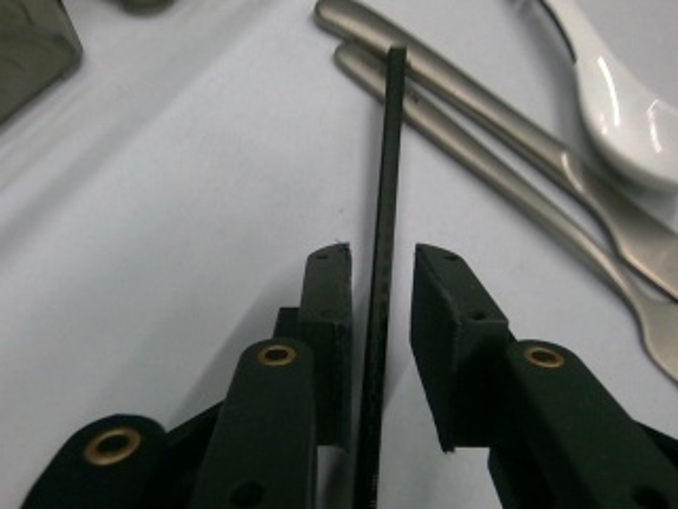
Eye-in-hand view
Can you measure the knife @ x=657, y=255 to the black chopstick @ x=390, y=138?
Around 8.8 centimeters
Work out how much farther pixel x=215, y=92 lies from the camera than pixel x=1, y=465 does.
Around 5.7 centimeters
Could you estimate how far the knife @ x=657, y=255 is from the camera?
Around 13.7 centimeters
